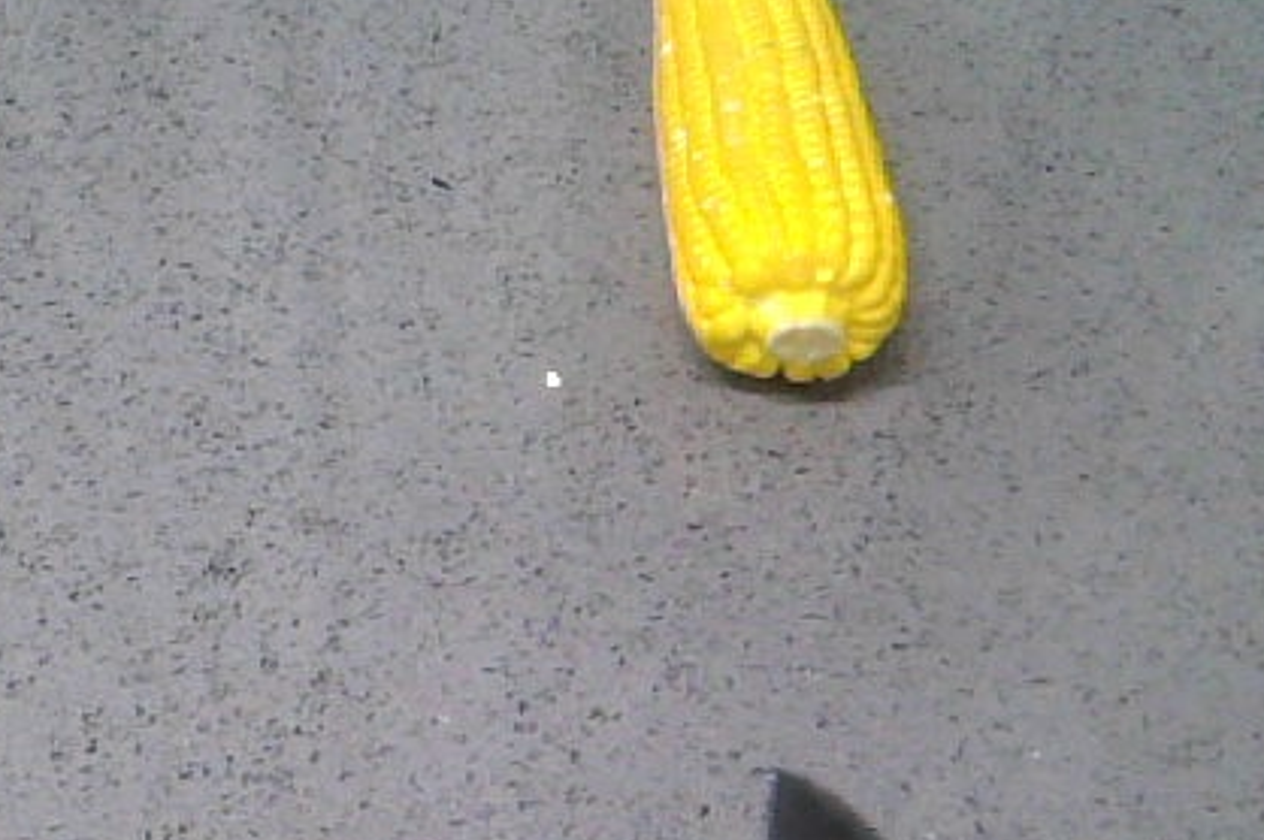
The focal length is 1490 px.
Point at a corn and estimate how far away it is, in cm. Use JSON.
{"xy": [772, 137], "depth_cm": 33.9}
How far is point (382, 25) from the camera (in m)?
0.437
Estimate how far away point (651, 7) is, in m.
0.443
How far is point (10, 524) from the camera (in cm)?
32.9
